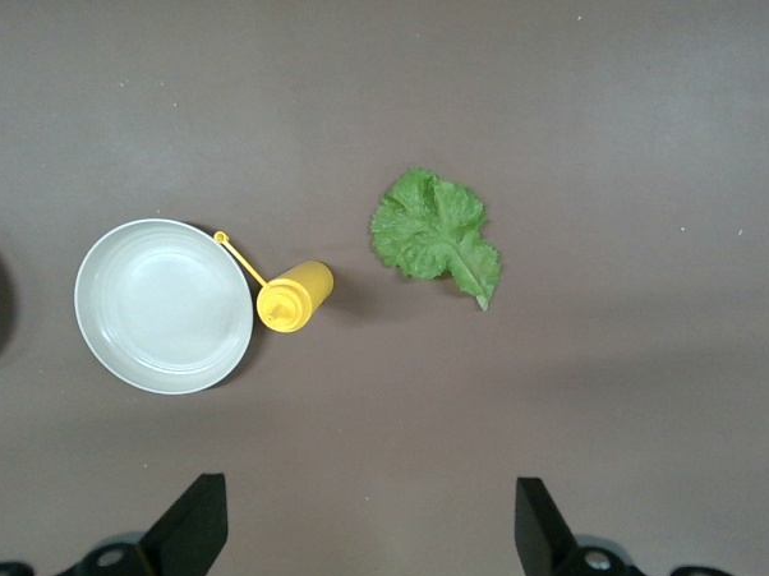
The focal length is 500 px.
(1) How far off is the lettuce leaf at (428, 217) from the fingertips in each gripper direction?
Solution: 3.6 centimeters to the right / 11.4 centimeters up / 38.4 centimeters forward.
